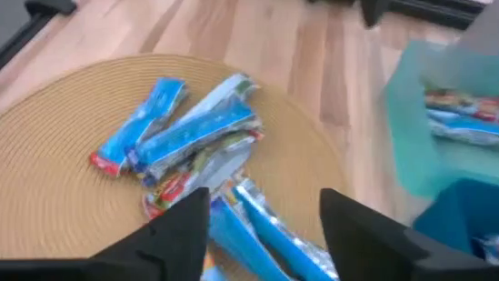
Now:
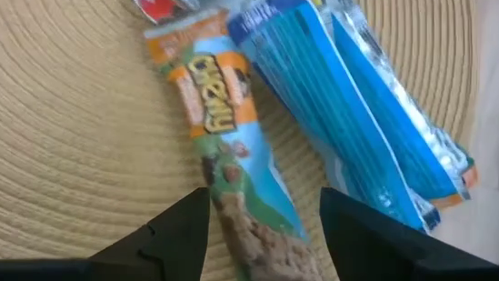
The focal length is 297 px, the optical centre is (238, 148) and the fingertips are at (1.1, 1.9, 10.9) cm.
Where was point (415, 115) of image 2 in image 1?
[298, 244]
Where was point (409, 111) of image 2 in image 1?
[294, 242]
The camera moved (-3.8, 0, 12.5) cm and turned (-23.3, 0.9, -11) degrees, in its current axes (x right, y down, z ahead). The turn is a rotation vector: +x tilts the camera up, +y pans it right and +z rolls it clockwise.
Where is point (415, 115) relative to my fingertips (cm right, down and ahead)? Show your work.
Same point in image 1: (298, 244)
Lens distortion: small
With the camera's turn undone = (298, 244) rotated by (23.3, -0.9, 11) degrees = (283, 129)
Disparity in x = 283 - 415 = -132 px
Pixels from centre = 283 - 238 = 45 px
Depth = (focal length * move right - pixels from centre * move ahead) / disparity = (297 * (-3.8) - 45 * 12.5) / (-132) = (-1128.6 - 562.5) / (-132) = -1691.1 / (-132) = 12.8 cm
Right of the camera ~ 7.8 cm
Down from the camera ~ -1.4 cm
From the fingertips = (right, down, depth) - fingertips = (7.8, -1.4, 12.8) - (1.1, 1.9, 10.9) = (6.7, -3.3, 1.9) cm
Would the fingertips close on that exact spot? no
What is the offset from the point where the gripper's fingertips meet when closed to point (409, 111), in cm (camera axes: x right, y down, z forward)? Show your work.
Same point in image 1: (294, 242)
Lens distortion: small
With the camera's turn undone = (294, 242) rotated by (23.3, -0.9, 11) degrees = (280, 127)
Disparity in x = 280 - 409 = -129 px
Pixels from centre = 280 - 238 = 42 px
Depth = (focal length * move right - pixels from centre * move ahead) / disparity = (297 * (-3.8) - 42 * 12.5) / (-129) = (-1128.6 - 525) / (-129) = -1653.6 / (-129) = 12.8 cm
Right of the camera = (x - centre x) * depth / focal length = (409 - 238) * 12.8 / 297 = 7.4 cm
Down from the camera = (y - centre y) * depth / focal length = (111 - 148) * 12.8 / 297 = -1.6 cm
From the fingertips = (right, down, depth) - fingertips = (7.4, -1.6, 12.8) - (1.1, 1.9, 10.9) = (6.3, -3.5, 1.9) cm
Would the fingertips close on that exact spot? no
